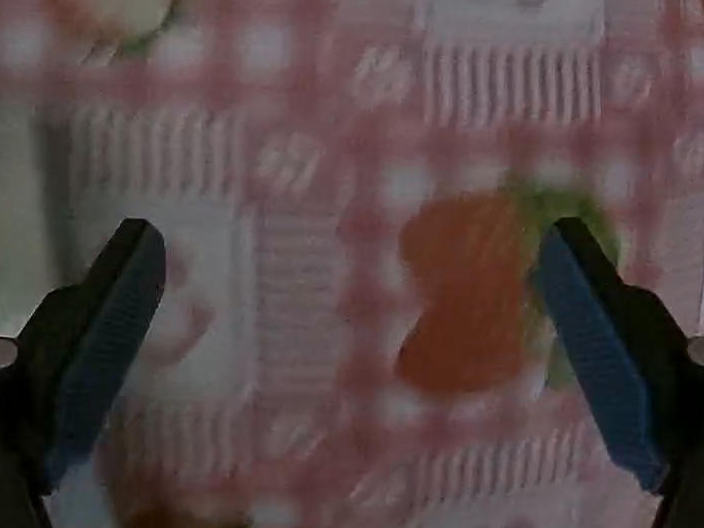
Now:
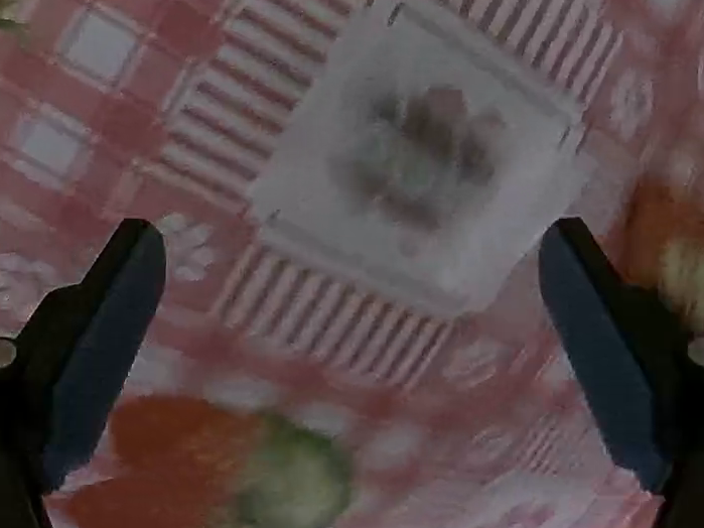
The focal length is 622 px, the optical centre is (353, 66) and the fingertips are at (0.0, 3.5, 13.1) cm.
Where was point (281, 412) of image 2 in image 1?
[518, 180]
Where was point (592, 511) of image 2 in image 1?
out of view
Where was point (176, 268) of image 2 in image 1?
[386, 92]
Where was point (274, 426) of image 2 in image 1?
[520, 197]
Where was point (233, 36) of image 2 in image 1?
out of view
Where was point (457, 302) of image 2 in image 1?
[588, 31]
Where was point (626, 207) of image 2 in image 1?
out of view
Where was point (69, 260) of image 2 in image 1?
[314, 124]
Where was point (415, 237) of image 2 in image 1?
out of view
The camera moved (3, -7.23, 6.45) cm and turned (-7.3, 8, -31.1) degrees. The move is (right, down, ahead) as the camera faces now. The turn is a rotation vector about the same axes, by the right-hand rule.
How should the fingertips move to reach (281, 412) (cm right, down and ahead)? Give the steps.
Same point in image 1: (518, 180)
Lens distortion: too large to triangulate
Depth ≈ 16.4 cm
Right of the camera ≈ -2.1 cm
Down from the camera ≈ 10.3 cm
From the fingertips = (right, down, depth) - fingertips = (-2.1, 10.3, 16.4) - (0.0, 3.5, 13.1) = (-2.1, 6.8, 3.3) cm
Is that point where the fingertips would close? no
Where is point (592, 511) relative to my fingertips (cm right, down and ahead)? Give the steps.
Same point in image 1: out of view, so can't triangulate
Depth ≈ 22.5 cm
Right of the camera ≈ 11.5 cm
Down from the camera ≈ 21.3 cm
From the fingertips = (right, down, depth) - fingertips = (11.5, 21.3, 22.5) - (0.0, 3.5, 13.1) = (11.5, 17.8, 9.4) cm
Is that point where the fingertips would close? no
